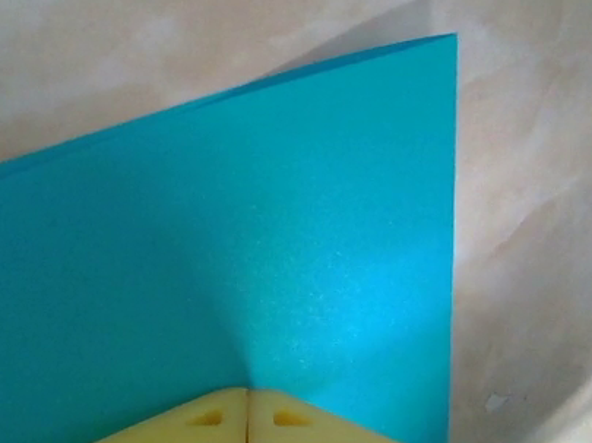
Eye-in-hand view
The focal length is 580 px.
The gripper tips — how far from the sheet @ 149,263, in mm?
Around 36 mm
